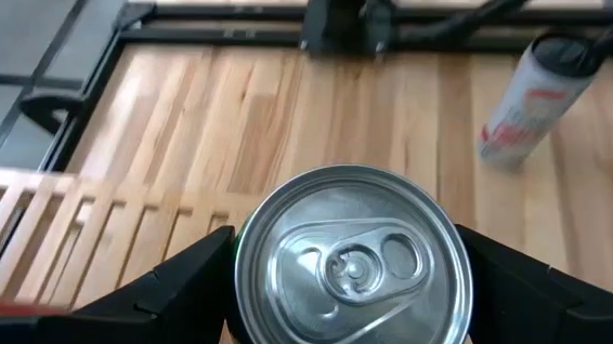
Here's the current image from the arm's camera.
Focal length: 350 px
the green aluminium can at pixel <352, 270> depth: 0.09 meters
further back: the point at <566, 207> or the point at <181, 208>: the point at <566, 207>
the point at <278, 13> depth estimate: 0.57 meters
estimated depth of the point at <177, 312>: 0.07 meters
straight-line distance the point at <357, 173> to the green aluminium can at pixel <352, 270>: 0.03 meters
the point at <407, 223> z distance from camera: 0.10 meters
